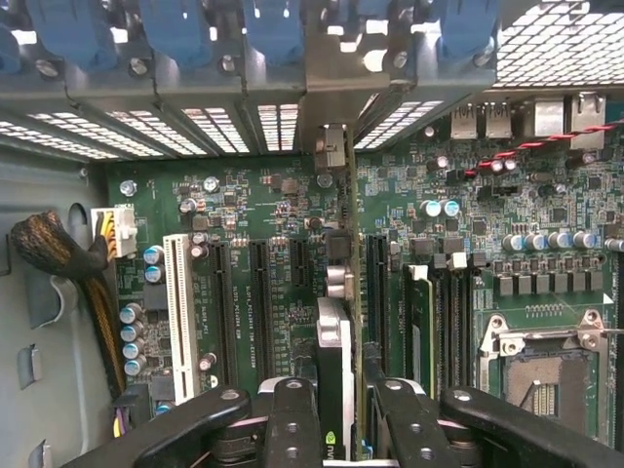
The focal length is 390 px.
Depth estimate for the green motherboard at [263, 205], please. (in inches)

Approx. 7.9 inches.

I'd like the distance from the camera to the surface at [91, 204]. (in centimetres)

Approx. 19.0 centimetres.

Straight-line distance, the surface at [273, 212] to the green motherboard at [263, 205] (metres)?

Approx. 0.006 metres.

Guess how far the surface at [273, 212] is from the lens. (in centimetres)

Approx. 20.1 centimetres.

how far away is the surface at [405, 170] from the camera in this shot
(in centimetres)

Approx. 20.4 centimetres.

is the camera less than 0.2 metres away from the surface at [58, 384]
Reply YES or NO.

YES.

